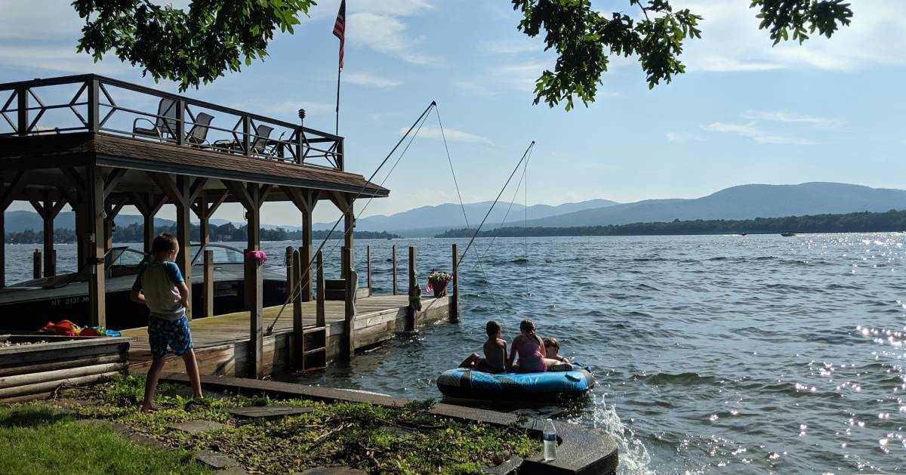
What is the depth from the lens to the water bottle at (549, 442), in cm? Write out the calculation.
Edge pixels: (549, 418), (550, 461)
Physical span parallel to the image plane ≈ 40.0 cm
Span in pixels = √((550 - 549)² + (461 - 418)²) = 43 px
Focal length ≈ 690 px
Depth = focal length · physical span / span in pixels = 690 · 40.0 / 43 = 641.9 cm
